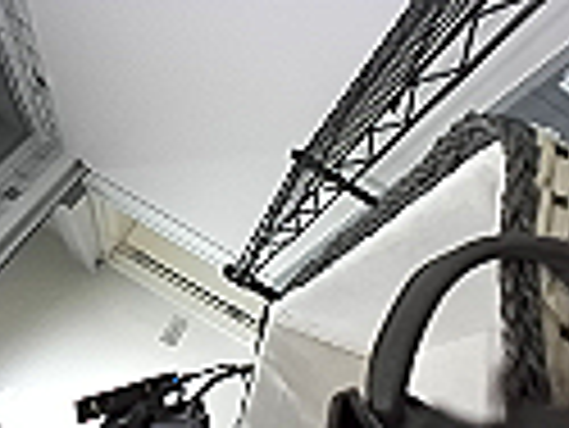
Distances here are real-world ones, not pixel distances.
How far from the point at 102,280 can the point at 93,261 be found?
0.721ft

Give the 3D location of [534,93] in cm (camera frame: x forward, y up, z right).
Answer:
(57.5, 18.1, 37.6)

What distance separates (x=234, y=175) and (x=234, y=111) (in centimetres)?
26.6

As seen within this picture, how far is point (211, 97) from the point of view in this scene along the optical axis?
0.99 metres

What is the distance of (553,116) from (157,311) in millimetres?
2645

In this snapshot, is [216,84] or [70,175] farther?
[70,175]

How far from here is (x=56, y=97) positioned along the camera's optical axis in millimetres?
1316

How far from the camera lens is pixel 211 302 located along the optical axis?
274.8 centimetres

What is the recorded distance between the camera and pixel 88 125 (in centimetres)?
136.5

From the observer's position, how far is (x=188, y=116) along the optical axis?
1080 mm

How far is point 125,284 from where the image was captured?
9.003 feet

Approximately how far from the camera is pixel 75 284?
266.5cm

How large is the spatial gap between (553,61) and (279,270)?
3.871 feet

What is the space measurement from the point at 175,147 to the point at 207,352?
1.93m

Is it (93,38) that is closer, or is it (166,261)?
(93,38)

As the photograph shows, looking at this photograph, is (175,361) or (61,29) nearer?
(61,29)

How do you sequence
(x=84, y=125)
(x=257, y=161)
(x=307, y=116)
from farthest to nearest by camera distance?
(x=84, y=125), (x=257, y=161), (x=307, y=116)

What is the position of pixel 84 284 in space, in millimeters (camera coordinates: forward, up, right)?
(2680, -464, -1309)

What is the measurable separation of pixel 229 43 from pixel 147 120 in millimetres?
467

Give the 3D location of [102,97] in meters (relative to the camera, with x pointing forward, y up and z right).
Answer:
(1.199, 0.340, -0.532)

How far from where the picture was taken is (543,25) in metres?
0.54

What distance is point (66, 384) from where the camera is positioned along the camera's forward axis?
2.49 m

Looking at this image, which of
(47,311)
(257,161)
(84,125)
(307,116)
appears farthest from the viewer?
(47,311)
